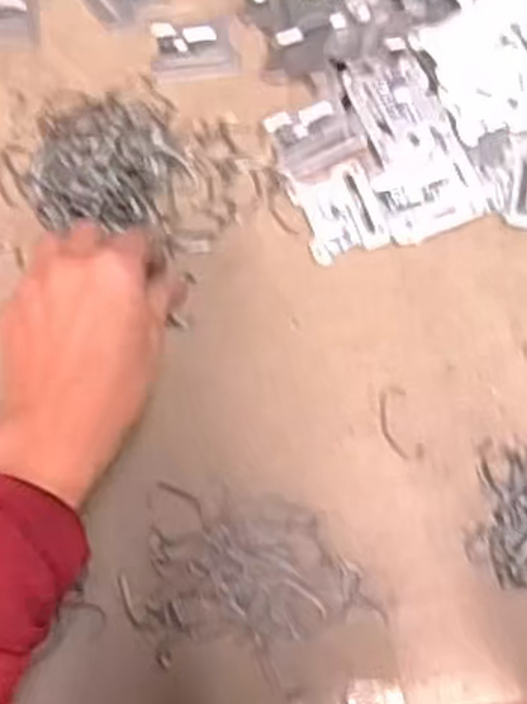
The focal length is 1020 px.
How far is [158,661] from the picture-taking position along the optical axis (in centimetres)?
47.6

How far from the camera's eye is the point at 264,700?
0.471 meters

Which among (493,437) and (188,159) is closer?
(493,437)

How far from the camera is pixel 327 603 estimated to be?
48.5 centimetres

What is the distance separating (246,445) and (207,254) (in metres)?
0.108

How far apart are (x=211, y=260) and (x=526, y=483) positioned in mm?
196

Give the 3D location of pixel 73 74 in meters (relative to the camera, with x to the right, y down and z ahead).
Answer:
(-0.113, -0.164, 0.586)

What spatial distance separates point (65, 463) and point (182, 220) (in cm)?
18.1

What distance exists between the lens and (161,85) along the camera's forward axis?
0.584 metres

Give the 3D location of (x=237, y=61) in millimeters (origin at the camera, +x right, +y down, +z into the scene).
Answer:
(-16, -172, 589)

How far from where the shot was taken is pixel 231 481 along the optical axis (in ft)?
1.649

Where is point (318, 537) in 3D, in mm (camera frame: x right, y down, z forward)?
(26, 87, 496)

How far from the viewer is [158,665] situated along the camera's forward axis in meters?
0.476

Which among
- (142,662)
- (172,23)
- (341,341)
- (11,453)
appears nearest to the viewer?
(11,453)

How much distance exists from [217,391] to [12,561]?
0.516ft

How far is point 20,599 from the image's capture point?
1.281 feet

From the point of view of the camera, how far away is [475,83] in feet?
1.835

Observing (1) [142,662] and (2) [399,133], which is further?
(2) [399,133]

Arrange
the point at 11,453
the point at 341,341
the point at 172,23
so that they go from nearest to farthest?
the point at 11,453 < the point at 341,341 < the point at 172,23

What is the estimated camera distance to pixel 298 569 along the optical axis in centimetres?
49.1

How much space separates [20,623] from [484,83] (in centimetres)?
36.9

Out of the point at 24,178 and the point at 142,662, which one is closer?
the point at 142,662

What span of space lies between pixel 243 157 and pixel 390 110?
0.087m
